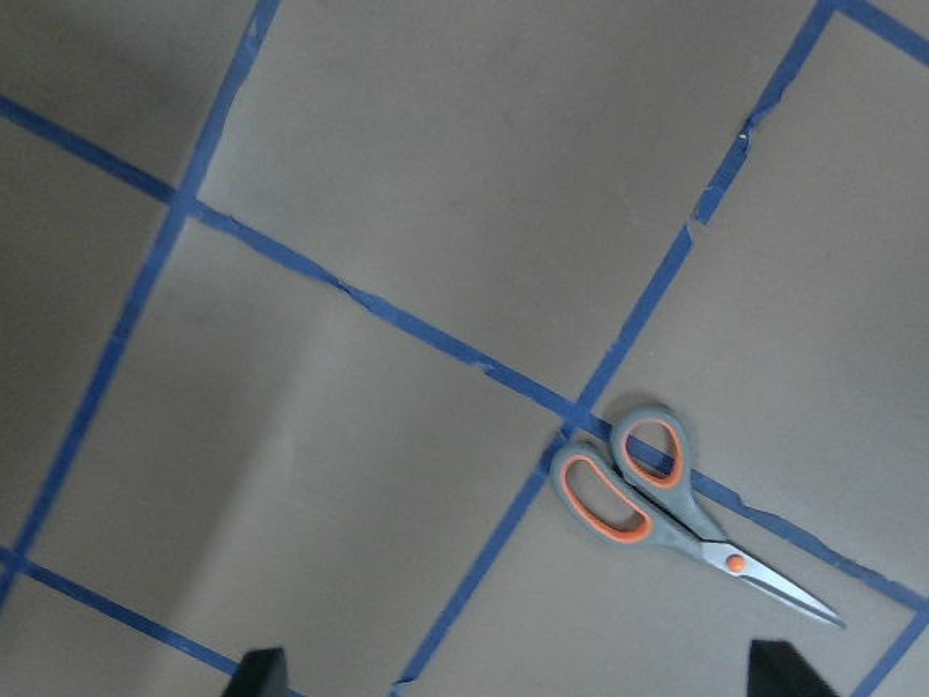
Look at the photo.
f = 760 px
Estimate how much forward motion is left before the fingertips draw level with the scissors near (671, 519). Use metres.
Approximately 0.260 m.
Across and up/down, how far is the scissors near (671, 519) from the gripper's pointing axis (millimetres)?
Move the gripper 107 mm right and 43 mm down.
